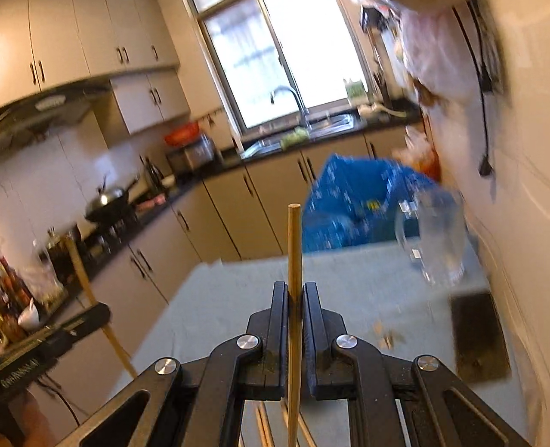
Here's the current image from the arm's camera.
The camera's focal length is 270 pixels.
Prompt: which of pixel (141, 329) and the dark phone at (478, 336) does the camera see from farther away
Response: Pixel (141, 329).

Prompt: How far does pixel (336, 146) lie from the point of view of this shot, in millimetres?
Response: 1375 millimetres.

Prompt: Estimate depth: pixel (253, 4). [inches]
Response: 62.1 inches.

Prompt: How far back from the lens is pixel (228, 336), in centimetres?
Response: 47.2 centimetres.

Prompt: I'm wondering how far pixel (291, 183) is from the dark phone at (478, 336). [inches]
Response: 54.4 inches.

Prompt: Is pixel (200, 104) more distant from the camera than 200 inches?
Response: Nope.

